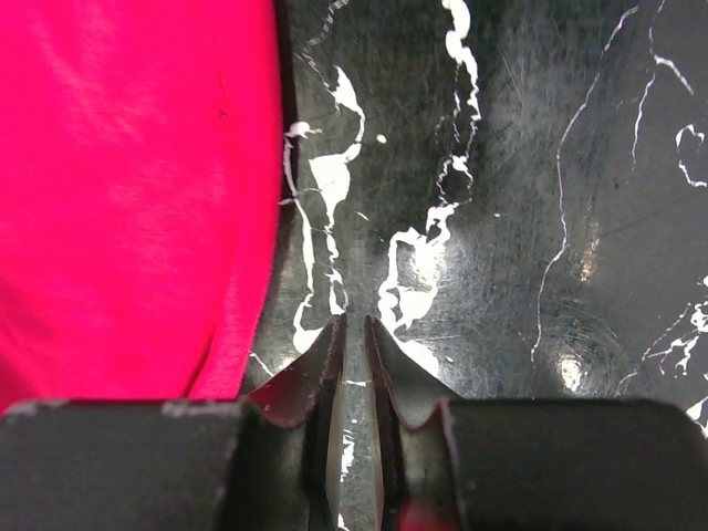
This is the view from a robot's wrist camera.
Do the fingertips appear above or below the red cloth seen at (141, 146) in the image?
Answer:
below
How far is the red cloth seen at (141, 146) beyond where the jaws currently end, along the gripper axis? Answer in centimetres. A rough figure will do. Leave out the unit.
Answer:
5
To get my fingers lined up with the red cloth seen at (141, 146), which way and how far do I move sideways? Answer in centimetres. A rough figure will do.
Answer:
left: 8
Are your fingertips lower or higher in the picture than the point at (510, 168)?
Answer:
lower
